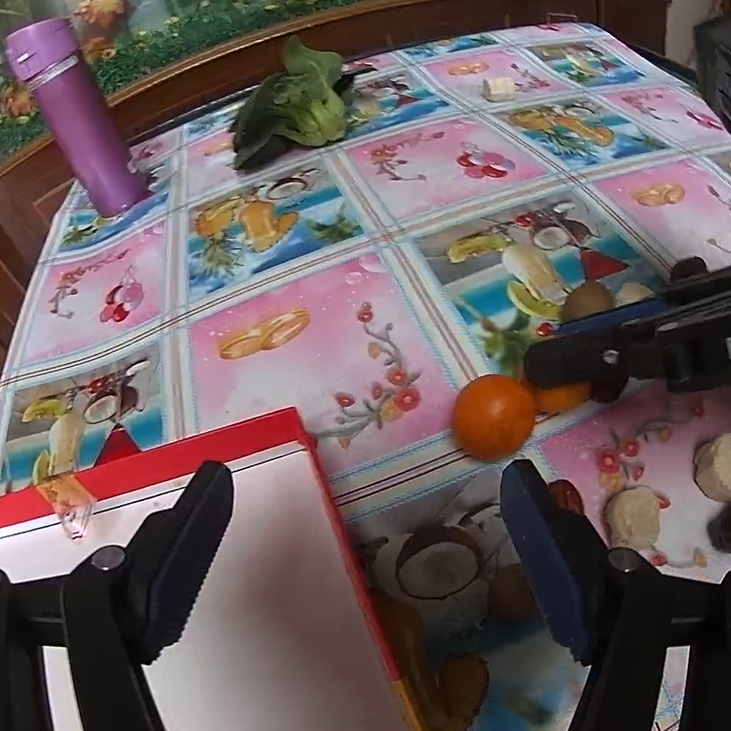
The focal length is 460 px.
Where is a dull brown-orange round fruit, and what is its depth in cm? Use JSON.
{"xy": [495, 410], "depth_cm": 16.5}
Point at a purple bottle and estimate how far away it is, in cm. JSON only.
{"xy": [45, 61], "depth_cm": 26.3}
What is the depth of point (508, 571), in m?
0.137
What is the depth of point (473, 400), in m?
0.170
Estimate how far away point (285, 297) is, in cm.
26.4
